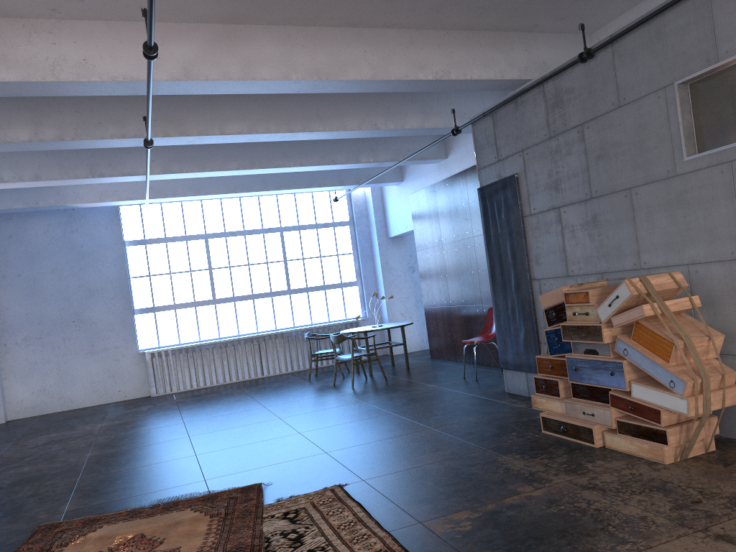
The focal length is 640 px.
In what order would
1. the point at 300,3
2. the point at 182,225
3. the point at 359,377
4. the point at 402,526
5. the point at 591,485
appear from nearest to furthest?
the point at 402,526, the point at 591,485, the point at 300,3, the point at 359,377, the point at 182,225

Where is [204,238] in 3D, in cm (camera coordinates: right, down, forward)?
(-381, -102, 1273)

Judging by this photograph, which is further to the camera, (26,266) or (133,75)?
(26,266)

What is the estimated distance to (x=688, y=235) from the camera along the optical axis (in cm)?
492

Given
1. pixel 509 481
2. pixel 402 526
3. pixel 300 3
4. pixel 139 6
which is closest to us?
pixel 402 526

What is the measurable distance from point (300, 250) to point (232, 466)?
25.9 ft

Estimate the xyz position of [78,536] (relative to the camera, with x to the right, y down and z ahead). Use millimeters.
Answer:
(-2197, 1714, 4422)

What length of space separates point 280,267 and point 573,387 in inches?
350

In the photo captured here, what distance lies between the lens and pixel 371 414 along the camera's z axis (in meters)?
7.51

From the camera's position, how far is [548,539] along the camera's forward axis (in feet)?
11.3

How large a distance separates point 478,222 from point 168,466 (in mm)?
5796

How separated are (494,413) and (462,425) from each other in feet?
1.62

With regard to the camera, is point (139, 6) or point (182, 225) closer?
point (139, 6)

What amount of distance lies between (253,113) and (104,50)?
237 cm

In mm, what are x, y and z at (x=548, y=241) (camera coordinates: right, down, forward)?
(1586, -499, 6603)

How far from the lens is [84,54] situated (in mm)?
5217

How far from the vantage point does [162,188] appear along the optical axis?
10861mm

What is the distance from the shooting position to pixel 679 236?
16.4ft

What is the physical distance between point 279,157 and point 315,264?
4178 millimetres

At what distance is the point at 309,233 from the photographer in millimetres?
13528

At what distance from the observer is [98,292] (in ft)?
39.0

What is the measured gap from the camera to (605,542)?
10.9 ft
